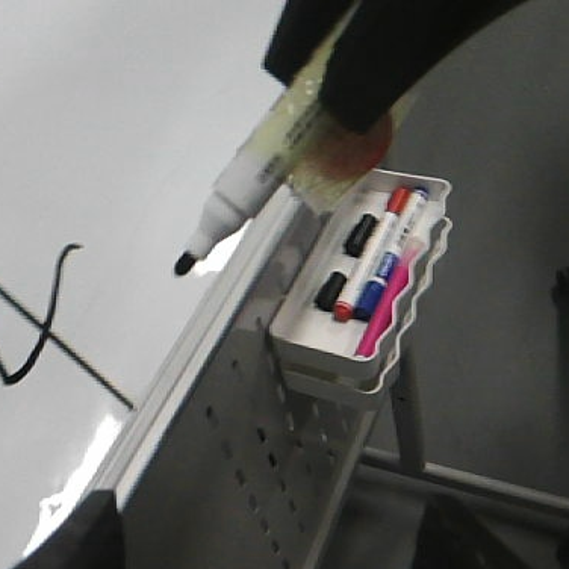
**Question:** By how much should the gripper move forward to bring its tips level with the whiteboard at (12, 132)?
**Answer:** approx. 277 mm

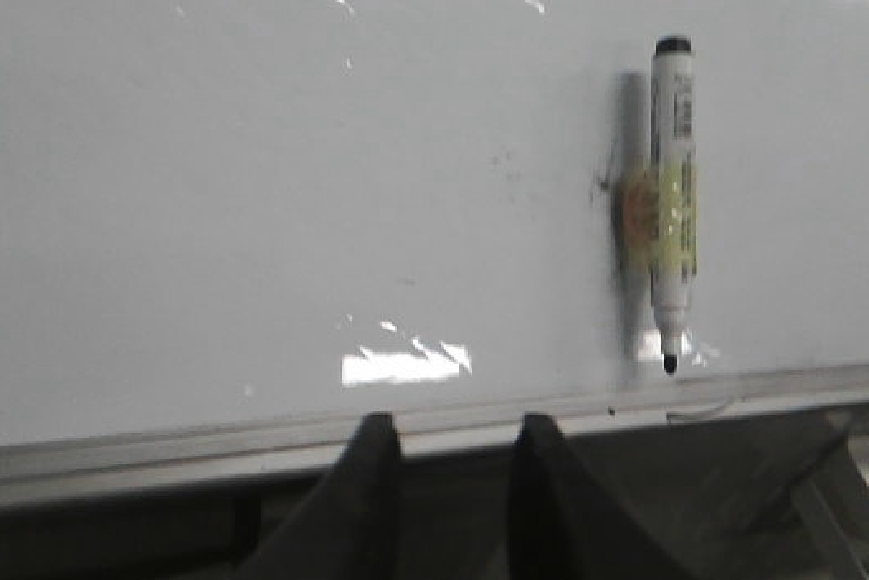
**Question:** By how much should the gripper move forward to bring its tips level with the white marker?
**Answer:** approx. 181 mm

